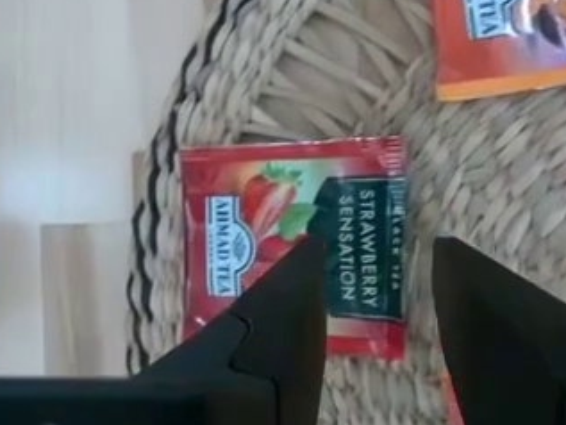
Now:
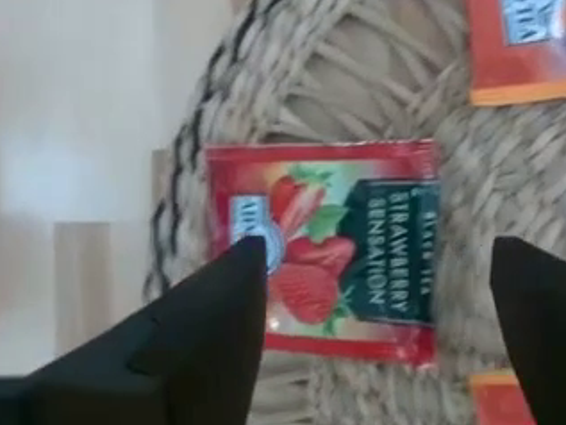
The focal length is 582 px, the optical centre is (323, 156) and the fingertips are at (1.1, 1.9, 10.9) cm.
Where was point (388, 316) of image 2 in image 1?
[360, 312]
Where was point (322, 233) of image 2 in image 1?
[293, 231]
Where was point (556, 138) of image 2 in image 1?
[522, 131]
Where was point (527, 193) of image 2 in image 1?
[495, 187]
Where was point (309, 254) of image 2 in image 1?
[281, 252]
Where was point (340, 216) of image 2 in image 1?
[310, 214]
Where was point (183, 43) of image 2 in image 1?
[157, 46]
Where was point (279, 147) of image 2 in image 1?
[250, 147]
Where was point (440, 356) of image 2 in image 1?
[411, 350]
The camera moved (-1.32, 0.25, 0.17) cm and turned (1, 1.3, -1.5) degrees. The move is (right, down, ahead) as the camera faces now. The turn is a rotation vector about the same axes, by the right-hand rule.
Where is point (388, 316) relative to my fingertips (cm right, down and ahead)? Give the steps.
Same point in image 1: (360, 312)
Lens distortion: small
With the camera's turn undone = (360, 312) rotated by (-1, -1.3, 1.5) degrees = (343, 324)
Disparity in x = 343 − 388 = -45 px
Pixels from centre = 343 − 323 = 20 px
Depth = (focal length × move right − pixels from centre × move ahead) ÷ disparity = (582 × (-1.32) − 20 × 0.17) ÷ (-45) = (-768.24 − 3.4) ÷ (-45) = -771.64 ÷ (-45) = 17.1 cm
Right of the camera = (x − centre x) × depth ÷ focal length = (388 − 323) × 17.1 ÷ 582 = 1.9 cm
Down from the camera = (y − centre y) × depth ÷ focal length = (316 − 156) × 17.1 ÷ 582 = 4.7 cm
From the fingertips = (right, down, depth) − fingertips = (1.9, 4.7, 17.1) − (1.1, 1.9, 10.9) = (0.8, 2.8, 6.2) cm
Would the fingertips close on that exact spot? no
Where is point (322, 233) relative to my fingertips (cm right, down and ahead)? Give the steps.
Same point in image 1: (293, 231)
Lens distortion: small
With the camera's turn undone = (293, 231) rotated by (-1, -1.3, 1.5) degrees = (278, 240)
Disparity in x = 278 − 322 = -44 px
Pixels from centre = 278 − 323 = -45 px
Depth = (focal length × move right − pixels from centre × move ahead) ÷ disparity = (582 × (-1.32) − (-45) × 0.17) ÷ (-44) = (-768.24 − (-7.65)) ÷ (-44) = -760.59 ÷ (-44) = 17.3 cm
Right of the camera = (x − centre x) × depth ÷ focal length = (322 − 323) × 17.3 ÷ 582 = 0.0 cm
Down from the camera = (y − centre y) × depth ÷ focal length = (233 − 156) × 17.3 ÷ 582 = 2.3 cm
From the fingertips = (right, down, depth) − fingertips = (0.0, 2.3, 17.3) − (1.1, 1.9, 10.9) = (-1.1, 0.4, 6.4) cm
Would the fingertips close on that exact spot? no
